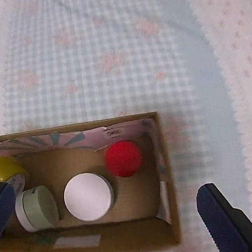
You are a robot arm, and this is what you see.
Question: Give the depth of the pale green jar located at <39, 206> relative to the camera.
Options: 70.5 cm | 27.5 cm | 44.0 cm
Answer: 27.5 cm

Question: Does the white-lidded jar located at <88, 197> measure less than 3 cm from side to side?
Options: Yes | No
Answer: No

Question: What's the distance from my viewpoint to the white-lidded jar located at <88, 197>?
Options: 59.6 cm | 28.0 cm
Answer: 28.0 cm

